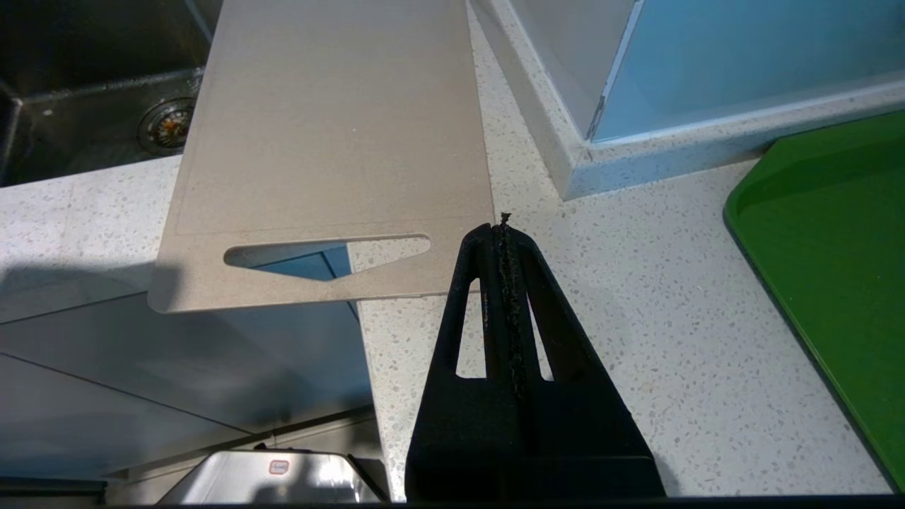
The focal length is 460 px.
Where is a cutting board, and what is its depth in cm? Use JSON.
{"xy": [334, 156], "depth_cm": 37.9}
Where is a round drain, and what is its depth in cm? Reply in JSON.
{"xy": [167, 119], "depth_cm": 69.1}
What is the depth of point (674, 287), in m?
0.323
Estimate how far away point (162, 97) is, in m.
0.711
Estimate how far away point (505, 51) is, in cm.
40.8
